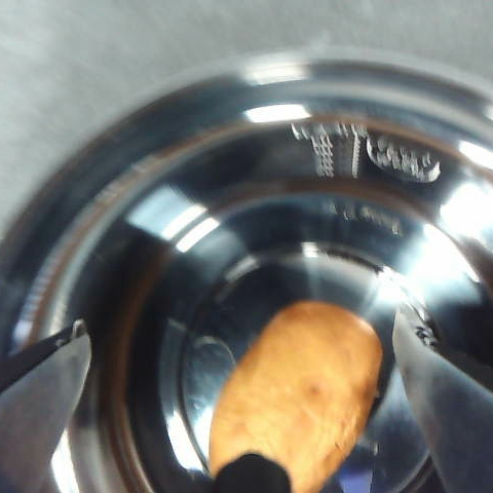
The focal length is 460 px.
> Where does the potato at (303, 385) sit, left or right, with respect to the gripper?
Right, judging by the image.
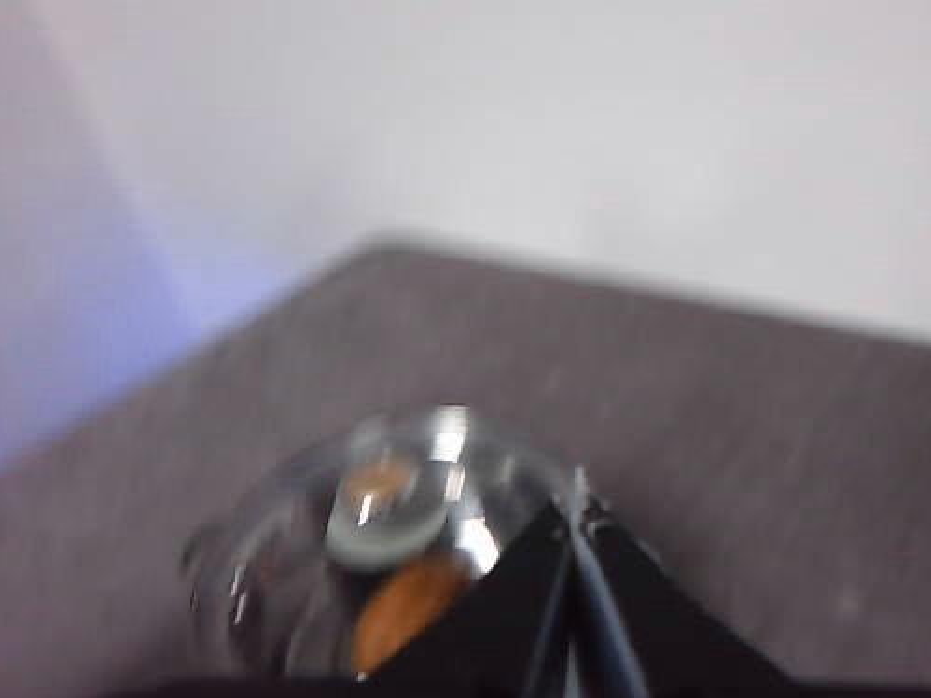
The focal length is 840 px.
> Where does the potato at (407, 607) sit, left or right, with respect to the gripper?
Left, judging by the image.
